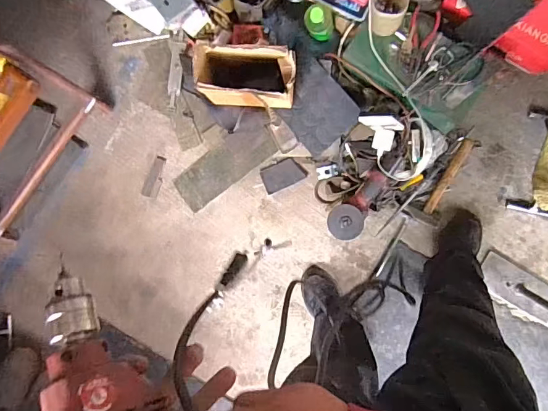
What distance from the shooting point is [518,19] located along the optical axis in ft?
3.200

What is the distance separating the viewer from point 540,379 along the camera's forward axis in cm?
111.7

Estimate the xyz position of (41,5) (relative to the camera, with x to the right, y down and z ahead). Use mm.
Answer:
(-614, -531, 1184)

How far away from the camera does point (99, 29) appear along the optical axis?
115.3 centimetres

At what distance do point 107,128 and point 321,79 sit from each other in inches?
22.89

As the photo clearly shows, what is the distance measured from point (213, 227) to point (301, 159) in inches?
11.65

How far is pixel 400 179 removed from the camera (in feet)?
3.633

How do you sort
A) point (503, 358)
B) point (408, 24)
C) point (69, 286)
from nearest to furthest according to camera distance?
1. point (69, 286)
2. point (503, 358)
3. point (408, 24)

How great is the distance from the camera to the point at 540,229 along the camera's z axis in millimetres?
1122

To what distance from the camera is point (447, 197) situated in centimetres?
113.0

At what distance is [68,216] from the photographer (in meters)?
1.195

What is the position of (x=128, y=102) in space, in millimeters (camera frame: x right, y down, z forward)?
(-385, -275, 1177)

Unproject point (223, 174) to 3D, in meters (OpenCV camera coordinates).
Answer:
(-0.132, -0.081, 1.162)

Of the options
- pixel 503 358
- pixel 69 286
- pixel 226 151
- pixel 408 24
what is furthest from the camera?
pixel 226 151

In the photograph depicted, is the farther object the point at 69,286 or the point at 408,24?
the point at 408,24

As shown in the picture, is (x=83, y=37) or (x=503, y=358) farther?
(x=83, y=37)

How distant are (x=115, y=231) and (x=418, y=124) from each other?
83.9 cm

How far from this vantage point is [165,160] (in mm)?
1179

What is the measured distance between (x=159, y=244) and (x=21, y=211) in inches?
14.38

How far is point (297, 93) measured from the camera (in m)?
1.101

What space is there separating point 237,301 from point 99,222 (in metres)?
0.425

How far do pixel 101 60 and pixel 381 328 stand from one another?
1.028 metres

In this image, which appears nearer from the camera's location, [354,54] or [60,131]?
[354,54]
